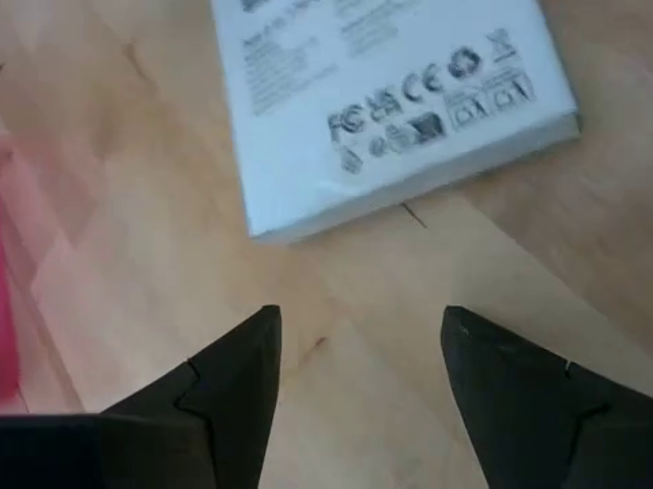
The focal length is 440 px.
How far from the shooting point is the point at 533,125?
0.282 feet

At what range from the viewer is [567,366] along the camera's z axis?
73 mm

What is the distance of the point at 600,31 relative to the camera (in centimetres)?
9.6

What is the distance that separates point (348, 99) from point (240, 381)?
2.80 inches

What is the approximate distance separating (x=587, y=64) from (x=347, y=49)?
0.179 feet

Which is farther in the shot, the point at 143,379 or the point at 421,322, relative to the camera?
the point at 143,379

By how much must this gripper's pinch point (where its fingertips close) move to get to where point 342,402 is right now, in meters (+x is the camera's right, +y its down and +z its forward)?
(-0.005, 0.025, 0.016)

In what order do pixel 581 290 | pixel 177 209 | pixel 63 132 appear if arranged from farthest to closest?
1. pixel 63 132
2. pixel 177 209
3. pixel 581 290

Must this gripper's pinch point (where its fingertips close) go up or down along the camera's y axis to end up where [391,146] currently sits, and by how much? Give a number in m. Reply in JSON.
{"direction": "up", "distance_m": 0.043}

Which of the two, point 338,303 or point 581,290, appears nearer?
point 581,290

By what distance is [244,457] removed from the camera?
0.07 meters

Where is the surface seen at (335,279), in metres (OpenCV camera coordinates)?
(0.003, 0.010, 0.129)

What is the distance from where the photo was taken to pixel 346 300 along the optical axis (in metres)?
0.13

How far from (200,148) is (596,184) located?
0.13m

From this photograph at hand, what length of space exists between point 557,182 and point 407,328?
50mm

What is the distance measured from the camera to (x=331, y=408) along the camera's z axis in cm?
12.7

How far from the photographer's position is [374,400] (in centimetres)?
11.9

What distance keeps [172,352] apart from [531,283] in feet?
0.42

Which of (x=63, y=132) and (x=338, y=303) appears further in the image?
(x=63, y=132)

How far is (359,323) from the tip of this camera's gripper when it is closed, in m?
0.01

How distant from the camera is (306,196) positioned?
0.366 feet

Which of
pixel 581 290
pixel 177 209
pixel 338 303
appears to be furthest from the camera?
pixel 177 209

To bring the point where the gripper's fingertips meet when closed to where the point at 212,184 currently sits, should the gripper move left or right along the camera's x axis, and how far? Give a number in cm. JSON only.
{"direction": "left", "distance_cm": 5.0}

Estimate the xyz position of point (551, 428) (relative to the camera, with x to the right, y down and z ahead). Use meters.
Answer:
(0.033, 0.027, 0.064)

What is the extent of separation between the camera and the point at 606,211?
3.67 inches

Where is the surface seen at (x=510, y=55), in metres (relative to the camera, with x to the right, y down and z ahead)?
(0.037, -0.038, 0.089)

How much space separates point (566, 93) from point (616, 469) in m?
0.06
